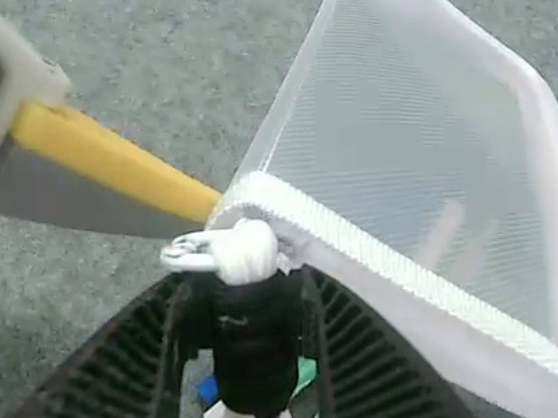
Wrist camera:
Query: How far back from the lens is point column 156, row 69? Tell me briefly.
Result: Estimated at 30.0 centimetres.
Query: Does the gap between the lens and point column 53, row 348 exceed 10 centimetres? Yes or no?
Result: Yes.
Query: If I'm looking through this camera, how far away is point column 10, row 374? Tell me briefly.
Result: 26.4 centimetres.
